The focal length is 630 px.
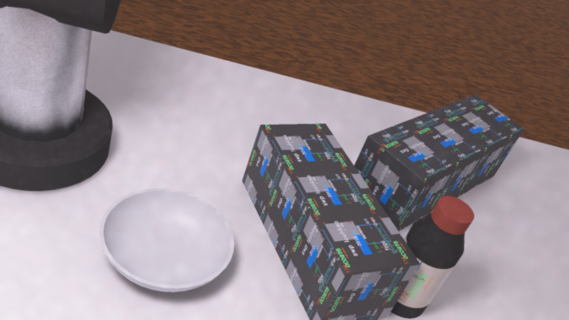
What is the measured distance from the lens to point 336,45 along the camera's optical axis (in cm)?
278.7

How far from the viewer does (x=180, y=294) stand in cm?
48.8

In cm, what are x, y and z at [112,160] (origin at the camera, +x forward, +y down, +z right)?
(58.3, 0.0, -16.0)

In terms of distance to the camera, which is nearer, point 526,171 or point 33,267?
point 33,267

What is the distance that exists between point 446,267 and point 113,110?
36.3cm

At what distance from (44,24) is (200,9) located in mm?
2292

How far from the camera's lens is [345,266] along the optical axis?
1.511 ft

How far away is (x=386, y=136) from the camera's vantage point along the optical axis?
610 millimetres

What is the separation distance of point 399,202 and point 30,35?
0.352 meters

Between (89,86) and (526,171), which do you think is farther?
(526,171)

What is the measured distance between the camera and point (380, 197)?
2.010ft

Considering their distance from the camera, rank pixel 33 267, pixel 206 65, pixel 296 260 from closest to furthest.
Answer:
pixel 33 267, pixel 296 260, pixel 206 65

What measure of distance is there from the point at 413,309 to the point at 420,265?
0.051 metres

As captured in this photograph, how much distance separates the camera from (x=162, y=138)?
628mm

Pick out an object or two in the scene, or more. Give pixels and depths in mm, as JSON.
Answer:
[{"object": "box", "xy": [435, 157], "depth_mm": 606}, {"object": "bottle", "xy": [434, 253], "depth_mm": 490}, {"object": "bowl", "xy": [166, 239], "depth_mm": 522}]

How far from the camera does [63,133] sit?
0.532 metres

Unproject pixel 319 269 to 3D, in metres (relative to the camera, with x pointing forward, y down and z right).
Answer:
(0.487, 0.085, 0.027)

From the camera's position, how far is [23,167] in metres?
0.504
